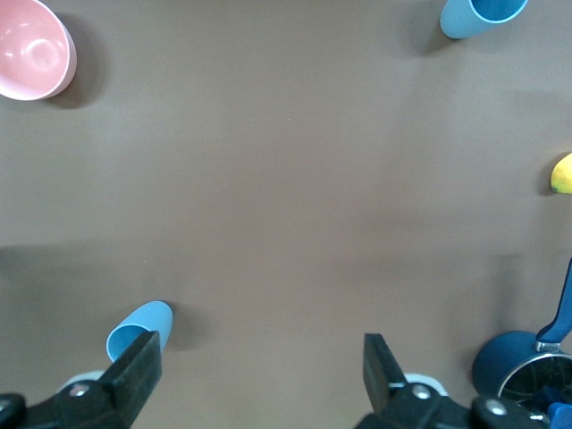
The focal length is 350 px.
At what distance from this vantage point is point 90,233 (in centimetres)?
57.0

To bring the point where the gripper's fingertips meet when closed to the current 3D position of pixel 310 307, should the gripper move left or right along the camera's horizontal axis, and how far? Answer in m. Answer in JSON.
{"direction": "right", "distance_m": 0.050}

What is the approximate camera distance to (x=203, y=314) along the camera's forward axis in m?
0.601

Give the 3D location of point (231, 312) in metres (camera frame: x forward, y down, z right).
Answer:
(0.602, 0.168, -0.100)

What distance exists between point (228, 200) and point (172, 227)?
10.4 centimetres

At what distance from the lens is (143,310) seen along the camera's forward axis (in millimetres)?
545

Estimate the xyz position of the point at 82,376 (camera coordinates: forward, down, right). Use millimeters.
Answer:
(618, 291, -371)

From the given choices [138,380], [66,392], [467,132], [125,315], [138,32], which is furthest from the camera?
[125,315]

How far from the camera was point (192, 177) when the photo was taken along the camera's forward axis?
556mm

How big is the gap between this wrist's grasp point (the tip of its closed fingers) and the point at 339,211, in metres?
0.425

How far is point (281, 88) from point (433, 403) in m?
0.505

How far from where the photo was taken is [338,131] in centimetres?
54.8

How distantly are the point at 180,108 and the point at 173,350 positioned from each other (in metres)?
0.416

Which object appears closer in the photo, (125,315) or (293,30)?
(293,30)

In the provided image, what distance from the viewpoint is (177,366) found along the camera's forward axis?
0.619 meters

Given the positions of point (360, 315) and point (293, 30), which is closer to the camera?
point (293, 30)

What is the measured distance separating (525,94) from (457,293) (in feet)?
1.134

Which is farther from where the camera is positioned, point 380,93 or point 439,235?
point 439,235

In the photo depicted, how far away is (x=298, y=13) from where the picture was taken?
1.687 ft

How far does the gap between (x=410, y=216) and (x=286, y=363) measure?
13.39 inches

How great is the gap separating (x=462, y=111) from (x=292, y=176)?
290mm

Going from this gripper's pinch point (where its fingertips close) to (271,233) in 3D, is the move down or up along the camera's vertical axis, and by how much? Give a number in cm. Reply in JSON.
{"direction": "up", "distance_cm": 3.0}

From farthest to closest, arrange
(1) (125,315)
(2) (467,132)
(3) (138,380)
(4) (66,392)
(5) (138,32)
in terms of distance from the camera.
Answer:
1. (1) (125,315)
2. (2) (467,132)
3. (5) (138,32)
4. (3) (138,380)
5. (4) (66,392)

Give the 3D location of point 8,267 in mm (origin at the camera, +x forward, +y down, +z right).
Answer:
(577, 87, -471)

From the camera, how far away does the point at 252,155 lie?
1.811 ft

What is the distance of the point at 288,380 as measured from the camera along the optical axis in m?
0.630

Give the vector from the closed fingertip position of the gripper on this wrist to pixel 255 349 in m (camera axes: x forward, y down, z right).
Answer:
(0.453, 0.180, -0.048)
